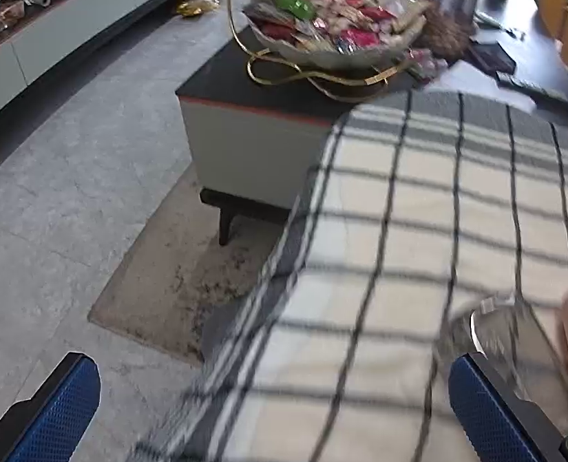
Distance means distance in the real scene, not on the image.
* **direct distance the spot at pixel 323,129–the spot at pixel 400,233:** 29.3cm.
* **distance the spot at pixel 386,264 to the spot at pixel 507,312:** 10.8cm.
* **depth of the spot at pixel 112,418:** 69.4cm.
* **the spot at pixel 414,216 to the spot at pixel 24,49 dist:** 133.6cm.
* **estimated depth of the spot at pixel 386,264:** 31.9cm.
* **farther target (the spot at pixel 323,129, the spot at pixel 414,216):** The spot at pixel 323,129.
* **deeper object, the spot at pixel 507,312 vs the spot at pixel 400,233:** The spot at pixel 400,233.
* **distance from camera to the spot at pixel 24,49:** 109.2cm.
